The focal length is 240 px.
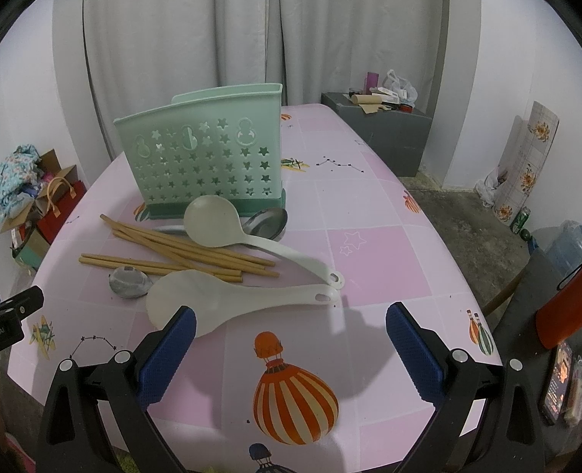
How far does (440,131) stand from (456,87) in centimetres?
31.1

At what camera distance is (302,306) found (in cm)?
19.5

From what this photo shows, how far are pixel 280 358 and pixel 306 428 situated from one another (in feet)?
0.196

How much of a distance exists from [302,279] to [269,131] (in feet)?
0.461

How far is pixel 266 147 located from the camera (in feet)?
0.709

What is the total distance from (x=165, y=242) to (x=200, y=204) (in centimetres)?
6.1

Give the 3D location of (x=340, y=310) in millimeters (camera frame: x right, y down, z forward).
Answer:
(43, 63, 192)

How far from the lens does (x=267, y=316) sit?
0.188m

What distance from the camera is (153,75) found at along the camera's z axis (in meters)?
0.798

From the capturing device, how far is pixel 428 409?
0.403 feet

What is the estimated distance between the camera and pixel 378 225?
10.50 inches

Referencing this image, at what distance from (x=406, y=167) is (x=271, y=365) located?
4.499ft

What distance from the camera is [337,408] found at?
13.3 centimetres

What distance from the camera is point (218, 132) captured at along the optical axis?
20.1cm

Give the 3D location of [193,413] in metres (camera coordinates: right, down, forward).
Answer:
(-0.072, 0.130, 0.126)

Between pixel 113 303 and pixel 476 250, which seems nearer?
pixel 113 303

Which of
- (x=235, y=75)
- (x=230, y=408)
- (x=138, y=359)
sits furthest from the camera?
(x=235, y=75)

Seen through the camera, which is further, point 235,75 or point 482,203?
point 482,203

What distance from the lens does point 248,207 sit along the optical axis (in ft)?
0.884

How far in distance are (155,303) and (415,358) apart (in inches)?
7.75

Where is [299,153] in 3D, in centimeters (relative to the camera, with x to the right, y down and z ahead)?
(1.6, -14.4, 39.3)

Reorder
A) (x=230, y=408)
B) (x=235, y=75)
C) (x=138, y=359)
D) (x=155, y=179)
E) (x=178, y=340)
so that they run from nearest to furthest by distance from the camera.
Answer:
(x=138, y=359) < (x=178, y=340) < (x=230, y=408) < (x=155, y=179) < (x=235, y=75)

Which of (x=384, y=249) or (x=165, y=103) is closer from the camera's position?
(x=384, y=249)
